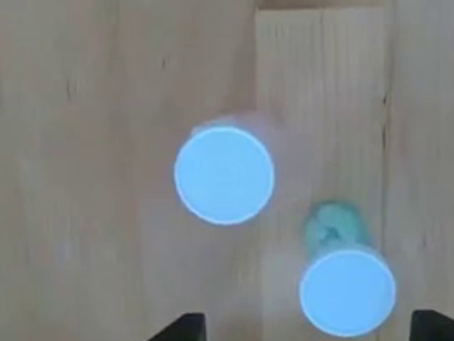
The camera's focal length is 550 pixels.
Query: Rotate the picture 90 degrees anticlockwise: which edge, top or bottom, is the green-sided bottle at (348, 287) now closer to?
Result: top
Query: Say the green-sided bottle at (348, 287) is blown rightward. Does it drift toward the edge or the middle of the image?
Result: the edge
Query: Which of the green-sided bottle at (348, 287) or the pink-sided bottle at (227, 173) leaves more empty space between itself and the top of the image?
Result: the green-sided bottle
Query: If the image is read out row by row starting from the top, is the green-sided bottle at (348, 287) reached after the pink-sided bottle at (227, 173)?
Result: yes
